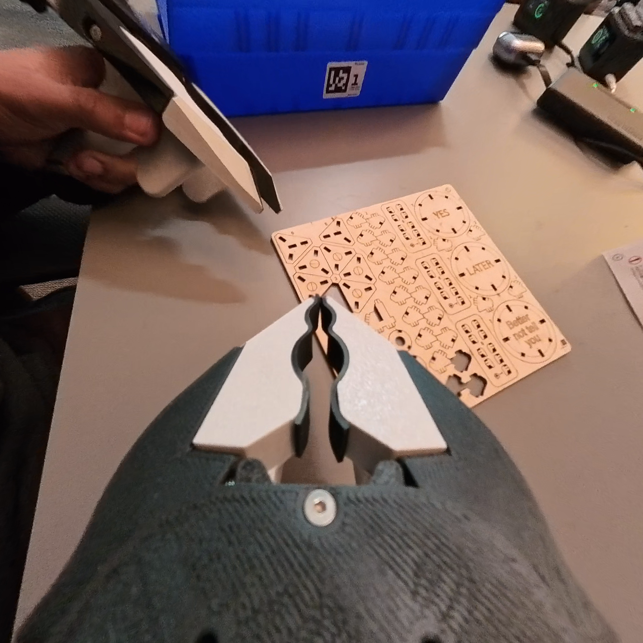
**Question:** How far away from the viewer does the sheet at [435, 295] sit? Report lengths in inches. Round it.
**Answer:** Its depth is about 9 in.

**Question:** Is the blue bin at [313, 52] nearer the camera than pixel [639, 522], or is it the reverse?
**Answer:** Closer: pixel [639, 522]

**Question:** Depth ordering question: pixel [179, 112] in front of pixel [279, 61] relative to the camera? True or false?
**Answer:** true

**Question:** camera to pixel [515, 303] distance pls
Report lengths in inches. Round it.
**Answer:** About 9 in from the camera.

